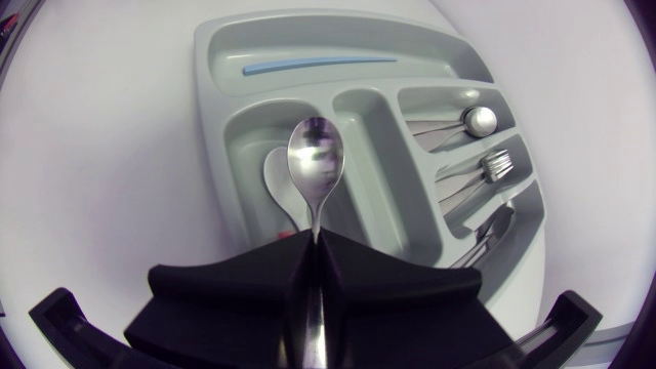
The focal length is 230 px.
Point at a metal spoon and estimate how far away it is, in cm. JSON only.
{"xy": [315, 150], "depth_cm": 10.2}
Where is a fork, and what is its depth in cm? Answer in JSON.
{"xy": [454, 189], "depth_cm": 20.4}
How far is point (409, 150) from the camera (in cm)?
14.3
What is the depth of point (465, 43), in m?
0.25
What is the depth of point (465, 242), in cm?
13.5
